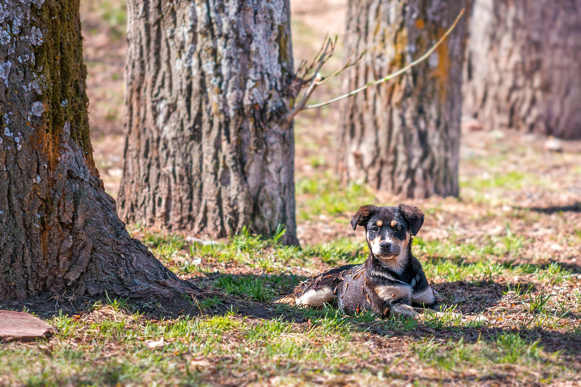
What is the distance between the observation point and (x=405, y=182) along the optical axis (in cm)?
1658

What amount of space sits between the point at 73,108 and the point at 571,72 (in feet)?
60.4

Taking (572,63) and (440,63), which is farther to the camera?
(572,63)

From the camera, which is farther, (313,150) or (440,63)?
(313,150)

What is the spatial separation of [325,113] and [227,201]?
16323 mm

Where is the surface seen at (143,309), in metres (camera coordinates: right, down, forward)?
(-1.11, 0.88, 7.80)

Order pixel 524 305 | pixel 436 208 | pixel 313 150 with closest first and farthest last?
pixel 524 305
pixel 436 208
pixel 313 150

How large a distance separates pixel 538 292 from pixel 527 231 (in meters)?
4.69

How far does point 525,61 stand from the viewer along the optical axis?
23750 mm

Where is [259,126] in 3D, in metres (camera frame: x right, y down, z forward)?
(-0.33, -0.70, 10.95)

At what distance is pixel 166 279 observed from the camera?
334 inches

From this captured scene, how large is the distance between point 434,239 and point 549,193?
16.9 ft

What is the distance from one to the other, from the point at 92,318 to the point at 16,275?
62cm

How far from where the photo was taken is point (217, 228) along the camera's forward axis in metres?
11.3

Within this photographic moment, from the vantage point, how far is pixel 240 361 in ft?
21.4

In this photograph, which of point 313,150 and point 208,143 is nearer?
point 208,143

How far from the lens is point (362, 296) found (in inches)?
346

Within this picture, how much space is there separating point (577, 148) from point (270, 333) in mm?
18189

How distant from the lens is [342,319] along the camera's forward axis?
7.91m

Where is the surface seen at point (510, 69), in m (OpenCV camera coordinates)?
(5.09, -2.87, 23.98)

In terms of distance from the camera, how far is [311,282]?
920cm

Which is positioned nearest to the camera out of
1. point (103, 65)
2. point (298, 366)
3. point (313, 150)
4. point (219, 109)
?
point (298, 366)

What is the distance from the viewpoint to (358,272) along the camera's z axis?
9141 millimetres
